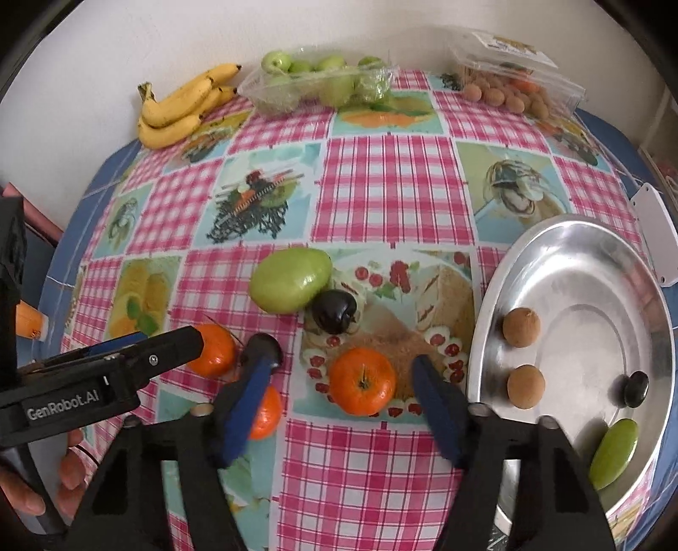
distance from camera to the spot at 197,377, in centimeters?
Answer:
17
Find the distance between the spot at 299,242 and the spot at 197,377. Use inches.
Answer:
5
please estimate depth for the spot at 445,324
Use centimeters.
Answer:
16
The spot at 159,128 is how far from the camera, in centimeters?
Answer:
30
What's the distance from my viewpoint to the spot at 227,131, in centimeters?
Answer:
29
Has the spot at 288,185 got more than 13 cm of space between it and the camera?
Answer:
yep
